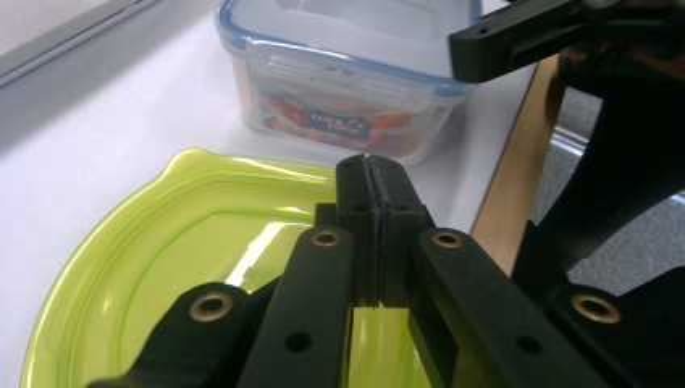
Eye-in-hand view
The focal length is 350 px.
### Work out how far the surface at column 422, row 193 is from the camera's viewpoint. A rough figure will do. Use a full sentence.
From the viewpoint of this photo, the surface at column 422, row 193 is 20 centimeters away.

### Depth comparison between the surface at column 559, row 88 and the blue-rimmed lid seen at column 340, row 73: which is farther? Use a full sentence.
Between the blue-rimmed lid seen at column 340, row 73 and the surface at column 559, row 88, the one that lies farther from the camera is the surface at column 559, row 88.

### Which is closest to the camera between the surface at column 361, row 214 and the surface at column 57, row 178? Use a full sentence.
Comparing the surface at column 361, row 214 and the surface at column 57, row 178, the smaller distance from the camera belongs to the surface at column 361, row 214.

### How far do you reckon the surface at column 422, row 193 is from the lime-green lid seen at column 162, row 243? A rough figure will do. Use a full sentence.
The actual distance between the surface at column 422, row 193 and the lime-green lid seen at column 162, row 243 is close to 14 centimeters.

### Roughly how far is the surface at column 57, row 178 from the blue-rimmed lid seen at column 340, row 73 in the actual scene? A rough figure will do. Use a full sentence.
The direct distance between the surface at column 57, row 178 and the blue-rimmed lid seen at column 340, row 73 works out to 15 centimeters.

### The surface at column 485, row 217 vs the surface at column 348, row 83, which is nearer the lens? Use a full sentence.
Comparing the surface at column 485, row 217 and the surface at column 348, row 83, the smaller distance from the camera belongs to the surface at column 348, row 83.

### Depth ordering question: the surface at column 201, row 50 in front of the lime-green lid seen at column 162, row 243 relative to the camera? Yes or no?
no

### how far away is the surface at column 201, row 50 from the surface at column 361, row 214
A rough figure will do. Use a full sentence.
The vector from the surface at column 361, row 214 to the surface at column 201, row 50 has a length of 21 centimeters.

